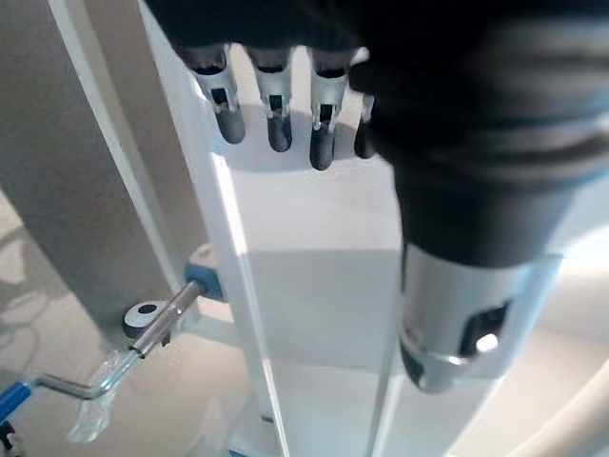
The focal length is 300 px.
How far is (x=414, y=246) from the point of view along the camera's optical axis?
71 millimetres

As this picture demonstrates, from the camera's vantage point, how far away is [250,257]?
23.4cm

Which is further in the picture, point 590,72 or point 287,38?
point 287,38

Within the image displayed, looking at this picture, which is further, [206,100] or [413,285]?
[206,100]

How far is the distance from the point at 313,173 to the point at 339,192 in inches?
0.75

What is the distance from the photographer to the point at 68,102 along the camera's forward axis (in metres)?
0.510

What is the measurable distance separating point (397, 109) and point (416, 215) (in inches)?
0.87

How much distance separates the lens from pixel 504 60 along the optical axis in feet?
0.142

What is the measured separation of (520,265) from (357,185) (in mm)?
118

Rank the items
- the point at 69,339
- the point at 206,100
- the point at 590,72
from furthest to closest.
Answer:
the point at 69,339 → the point at 206,100 → the point at 590,72

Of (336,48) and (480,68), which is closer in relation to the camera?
(480,68)

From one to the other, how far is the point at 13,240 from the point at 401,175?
660mm

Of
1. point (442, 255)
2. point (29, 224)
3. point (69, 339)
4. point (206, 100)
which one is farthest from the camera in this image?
point (69, 339)

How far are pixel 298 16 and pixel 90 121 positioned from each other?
0.653 metres

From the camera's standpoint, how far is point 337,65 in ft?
0.379

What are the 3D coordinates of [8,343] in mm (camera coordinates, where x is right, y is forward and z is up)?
(-524, 507, -172)

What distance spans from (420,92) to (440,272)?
3.8 centimetres

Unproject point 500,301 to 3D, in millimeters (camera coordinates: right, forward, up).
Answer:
(44, 69, -13)

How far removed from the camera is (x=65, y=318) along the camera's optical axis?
600 mm

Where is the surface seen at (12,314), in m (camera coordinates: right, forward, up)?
(-0.512, 0.505, -0.122)

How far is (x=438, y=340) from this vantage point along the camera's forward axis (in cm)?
8.0

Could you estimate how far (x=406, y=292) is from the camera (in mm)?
82

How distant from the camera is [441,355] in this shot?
8.2 cm
